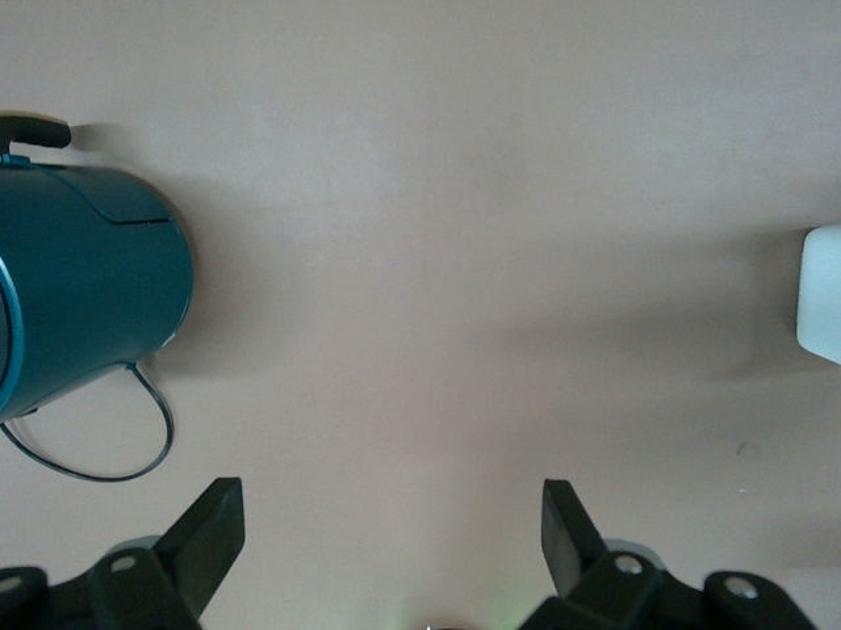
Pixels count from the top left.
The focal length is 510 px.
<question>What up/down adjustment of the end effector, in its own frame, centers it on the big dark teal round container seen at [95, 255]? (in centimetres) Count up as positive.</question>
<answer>9.5</answer>
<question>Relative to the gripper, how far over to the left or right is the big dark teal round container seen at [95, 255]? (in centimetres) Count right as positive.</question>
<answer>-28.1</answer>
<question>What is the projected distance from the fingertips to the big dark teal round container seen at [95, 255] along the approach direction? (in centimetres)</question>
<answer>29.0</answer>
